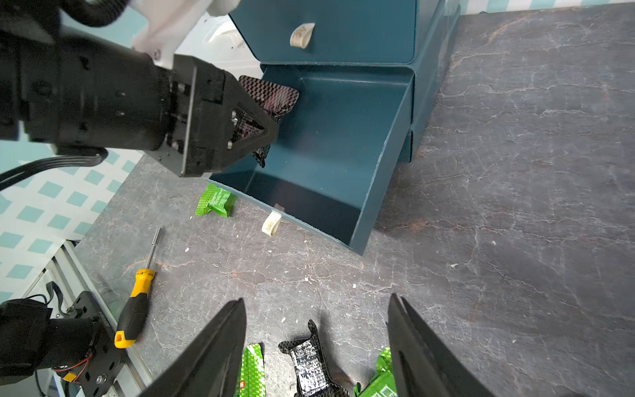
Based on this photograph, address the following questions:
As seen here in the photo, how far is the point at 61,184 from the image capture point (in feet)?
1.726

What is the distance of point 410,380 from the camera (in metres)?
0.079

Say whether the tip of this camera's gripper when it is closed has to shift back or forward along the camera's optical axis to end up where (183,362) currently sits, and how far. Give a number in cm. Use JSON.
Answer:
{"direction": "back", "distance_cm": 3.2}

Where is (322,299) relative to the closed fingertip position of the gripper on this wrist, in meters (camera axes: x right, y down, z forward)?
(0.012, 0.076, 0.188)

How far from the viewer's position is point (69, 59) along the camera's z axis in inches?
4.28

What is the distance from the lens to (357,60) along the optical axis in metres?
0.210

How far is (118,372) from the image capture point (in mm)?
345

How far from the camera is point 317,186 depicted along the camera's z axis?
266 mm

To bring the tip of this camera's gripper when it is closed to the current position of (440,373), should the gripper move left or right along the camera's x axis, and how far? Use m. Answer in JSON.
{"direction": "right", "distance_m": 0.033}

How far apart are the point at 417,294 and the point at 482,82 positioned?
0.974 feet

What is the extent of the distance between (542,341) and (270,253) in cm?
30.7

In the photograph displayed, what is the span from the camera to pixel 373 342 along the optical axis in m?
0.245

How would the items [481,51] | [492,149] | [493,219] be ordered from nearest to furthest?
[493,219] → [492,149] → [481,51]

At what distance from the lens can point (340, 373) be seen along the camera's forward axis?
244mm

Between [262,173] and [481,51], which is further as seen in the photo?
[481,51]

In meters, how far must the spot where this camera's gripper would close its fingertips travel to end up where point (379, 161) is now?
0.127

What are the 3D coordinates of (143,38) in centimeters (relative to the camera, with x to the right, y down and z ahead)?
(-11.2, -9.5, 14.7)

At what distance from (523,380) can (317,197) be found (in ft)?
0.794

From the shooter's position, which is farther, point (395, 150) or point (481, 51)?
point (481, 51)

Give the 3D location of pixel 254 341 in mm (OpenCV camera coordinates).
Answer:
(-76, 183, 291)

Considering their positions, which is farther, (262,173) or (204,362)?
(262,173)

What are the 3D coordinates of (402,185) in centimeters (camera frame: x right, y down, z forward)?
(12.5, -0.9, 30.7)

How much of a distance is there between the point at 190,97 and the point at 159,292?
378 mm

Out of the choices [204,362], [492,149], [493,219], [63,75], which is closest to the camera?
[204,362]

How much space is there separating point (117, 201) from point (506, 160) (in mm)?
775

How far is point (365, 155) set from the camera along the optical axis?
0.833 ft

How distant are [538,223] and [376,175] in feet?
0.653
